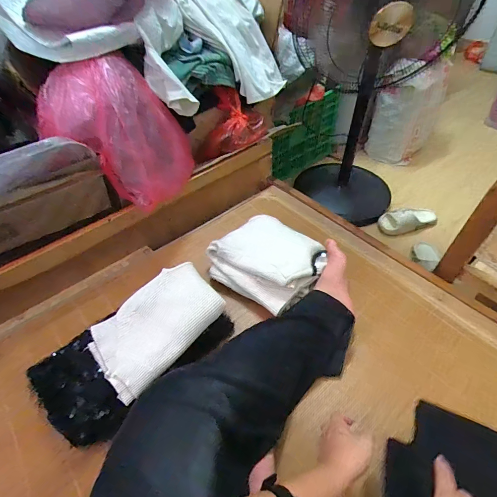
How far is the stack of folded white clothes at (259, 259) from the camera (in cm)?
81.7
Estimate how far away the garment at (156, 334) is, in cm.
68.2
